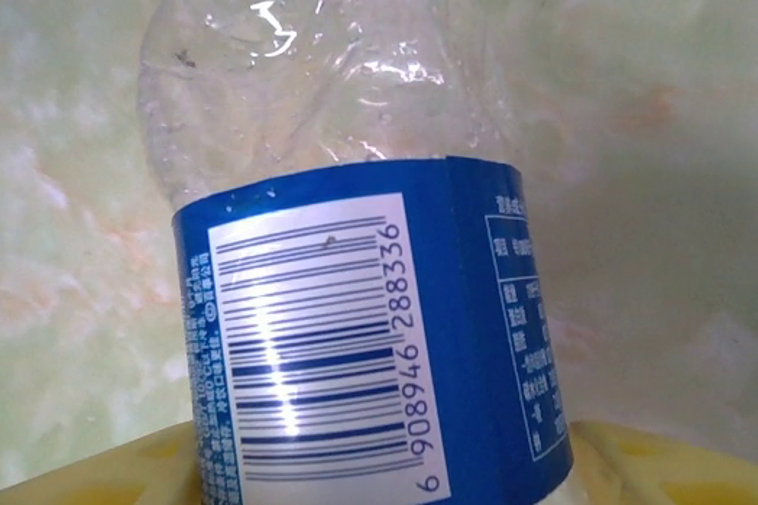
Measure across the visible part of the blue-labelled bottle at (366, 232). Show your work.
True size ~ 4.8 cm
Edge pixels: (179, 260), (525, 209)
Apparent size = sqrt((525 - 179)**2 + (260 - 209)**2) = 350 px
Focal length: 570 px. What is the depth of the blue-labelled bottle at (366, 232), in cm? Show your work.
Depth = focal length * true size / apparent size = 570 * 4.8 / 350 = 7.8 cm
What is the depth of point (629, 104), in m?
0.133
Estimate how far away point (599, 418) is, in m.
0.127
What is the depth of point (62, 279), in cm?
19.1
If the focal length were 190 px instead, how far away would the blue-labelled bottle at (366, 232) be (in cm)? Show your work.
Depth = focal length * true size / apparent size = 190 * 4.8 / 350 = 2.6 cm
